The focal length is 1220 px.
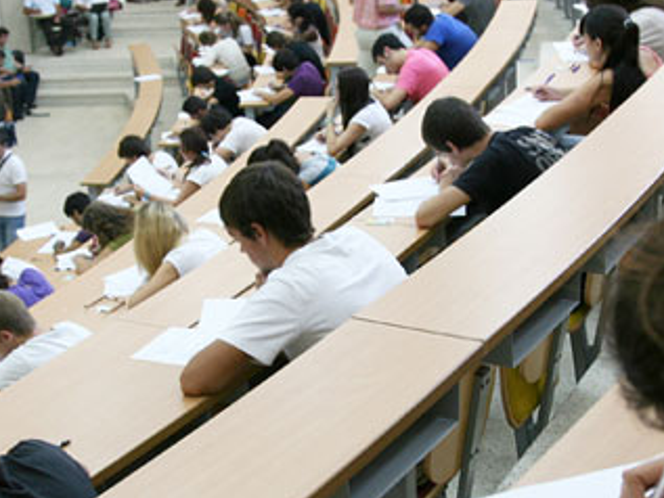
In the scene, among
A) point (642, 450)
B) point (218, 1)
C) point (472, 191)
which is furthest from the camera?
point (218, 1)

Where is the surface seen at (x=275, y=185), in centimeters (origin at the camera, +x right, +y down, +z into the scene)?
(-15, -16, 318)

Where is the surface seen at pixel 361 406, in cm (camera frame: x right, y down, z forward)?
(6, 31, 233)

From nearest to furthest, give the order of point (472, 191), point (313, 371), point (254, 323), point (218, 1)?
point (313, 371)
point (254, 323)
point (472, 191)
point (218, 1)

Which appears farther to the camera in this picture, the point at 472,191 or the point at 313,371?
the point at 472,191

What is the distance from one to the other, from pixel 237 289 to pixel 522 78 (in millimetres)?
5961

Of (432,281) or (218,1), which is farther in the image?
(218,1)

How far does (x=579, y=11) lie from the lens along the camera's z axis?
26.0 ft

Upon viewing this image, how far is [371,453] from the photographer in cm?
221

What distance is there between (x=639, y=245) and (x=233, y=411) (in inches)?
52.9

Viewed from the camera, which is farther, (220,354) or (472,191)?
(472,191)

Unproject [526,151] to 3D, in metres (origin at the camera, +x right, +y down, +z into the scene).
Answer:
(0.63, -0.31, 3.97)

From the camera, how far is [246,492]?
2.08 metres

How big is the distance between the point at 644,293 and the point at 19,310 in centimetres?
375

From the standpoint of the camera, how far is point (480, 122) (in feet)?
14.3

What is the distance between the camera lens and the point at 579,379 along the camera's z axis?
3.87m

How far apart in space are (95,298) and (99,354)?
9.15ft

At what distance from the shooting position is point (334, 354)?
2.57m

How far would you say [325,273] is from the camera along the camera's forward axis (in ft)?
10.1

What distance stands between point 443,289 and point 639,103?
1.59m

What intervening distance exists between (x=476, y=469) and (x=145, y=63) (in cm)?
1344

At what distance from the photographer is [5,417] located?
9.86ft

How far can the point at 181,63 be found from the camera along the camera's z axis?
16191 mm
